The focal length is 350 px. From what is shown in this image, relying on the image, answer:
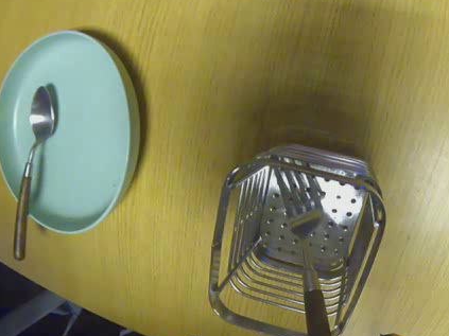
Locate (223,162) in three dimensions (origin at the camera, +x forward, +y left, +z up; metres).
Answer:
(0.262, 0.001, 0.005)

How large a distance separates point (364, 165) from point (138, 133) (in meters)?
0.171

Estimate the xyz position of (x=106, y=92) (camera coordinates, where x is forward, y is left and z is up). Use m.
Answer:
(0.285, 0.104, 0.076)

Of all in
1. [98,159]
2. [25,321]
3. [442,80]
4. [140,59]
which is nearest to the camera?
[442,80]

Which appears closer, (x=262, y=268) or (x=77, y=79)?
(x=262, y=268)

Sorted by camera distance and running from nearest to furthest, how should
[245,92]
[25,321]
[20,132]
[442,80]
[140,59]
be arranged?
[442,80] → [245,92] → [140,59] → [20,132] → [25,321]

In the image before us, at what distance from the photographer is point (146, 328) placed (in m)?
0.340

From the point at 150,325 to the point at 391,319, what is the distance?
9.80 inches

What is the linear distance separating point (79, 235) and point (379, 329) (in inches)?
12.28

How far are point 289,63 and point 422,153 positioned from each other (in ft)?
0.378

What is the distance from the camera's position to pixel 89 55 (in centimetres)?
28.5

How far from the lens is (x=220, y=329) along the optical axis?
0.300 metres

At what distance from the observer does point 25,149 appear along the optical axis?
34.1 cm

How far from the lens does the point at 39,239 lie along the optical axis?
376mm

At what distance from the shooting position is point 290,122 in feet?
0.778

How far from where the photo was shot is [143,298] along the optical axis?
32.7 centimetres

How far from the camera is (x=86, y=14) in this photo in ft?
0.953

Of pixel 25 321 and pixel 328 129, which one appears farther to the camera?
pixel 25 321

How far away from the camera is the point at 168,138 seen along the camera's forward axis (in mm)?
276

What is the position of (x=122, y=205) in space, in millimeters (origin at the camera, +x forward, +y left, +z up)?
(309, 94, -36)

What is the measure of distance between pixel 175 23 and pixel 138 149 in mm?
119

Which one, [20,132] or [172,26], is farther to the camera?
[20,132]

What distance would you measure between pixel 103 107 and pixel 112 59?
2.15 inches
